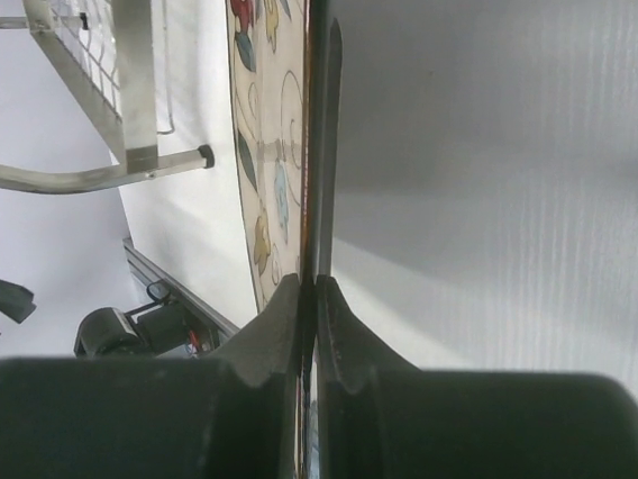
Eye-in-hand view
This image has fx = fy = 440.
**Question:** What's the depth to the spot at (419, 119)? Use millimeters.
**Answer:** 220

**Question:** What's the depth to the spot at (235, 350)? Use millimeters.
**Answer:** 84

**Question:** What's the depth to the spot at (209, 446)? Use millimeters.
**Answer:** 33

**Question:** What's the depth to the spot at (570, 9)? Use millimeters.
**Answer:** 155

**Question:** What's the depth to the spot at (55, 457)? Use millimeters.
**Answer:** 29

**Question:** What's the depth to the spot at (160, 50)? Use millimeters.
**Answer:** 443

